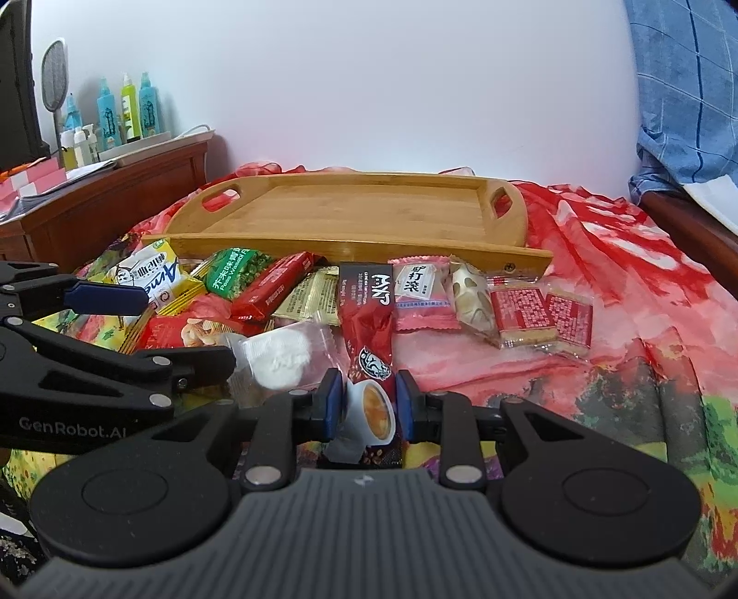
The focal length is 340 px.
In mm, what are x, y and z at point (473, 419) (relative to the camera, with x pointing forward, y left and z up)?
(79, -27, -31)

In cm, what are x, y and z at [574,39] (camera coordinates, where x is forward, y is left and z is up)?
(44.0, -41.2, 50.3)

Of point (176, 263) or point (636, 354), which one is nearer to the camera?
point (636, 354)

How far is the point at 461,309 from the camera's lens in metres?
0.195

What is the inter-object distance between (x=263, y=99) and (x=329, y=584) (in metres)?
0.831

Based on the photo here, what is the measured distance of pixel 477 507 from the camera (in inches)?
1.85

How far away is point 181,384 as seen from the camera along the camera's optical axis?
0.118 m

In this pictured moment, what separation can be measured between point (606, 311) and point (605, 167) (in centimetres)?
56.7

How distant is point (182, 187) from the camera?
637mm

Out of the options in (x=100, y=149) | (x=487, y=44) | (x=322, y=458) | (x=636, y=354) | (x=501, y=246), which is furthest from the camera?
(x=100, y=149)

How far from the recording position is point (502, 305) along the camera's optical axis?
209 millimetres

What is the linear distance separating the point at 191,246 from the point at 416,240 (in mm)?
206

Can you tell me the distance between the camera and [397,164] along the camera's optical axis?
0.687 metres

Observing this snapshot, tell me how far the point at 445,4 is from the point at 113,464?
76.8 centimetres

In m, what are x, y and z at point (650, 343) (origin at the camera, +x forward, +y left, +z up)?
(0.171, -0.192, -0.033)

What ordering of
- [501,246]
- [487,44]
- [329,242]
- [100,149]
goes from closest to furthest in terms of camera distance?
[501,246] → [329,242] → [487,44] → [100,149]

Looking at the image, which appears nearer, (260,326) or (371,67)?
(260,326)

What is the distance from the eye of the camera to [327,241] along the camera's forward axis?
0.257 meters

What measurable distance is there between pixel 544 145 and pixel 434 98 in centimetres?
24.3

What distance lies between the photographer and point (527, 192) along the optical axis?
489 mm

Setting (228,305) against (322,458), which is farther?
(228,305)

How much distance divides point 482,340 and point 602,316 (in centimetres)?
9.5

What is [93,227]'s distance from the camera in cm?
42.9
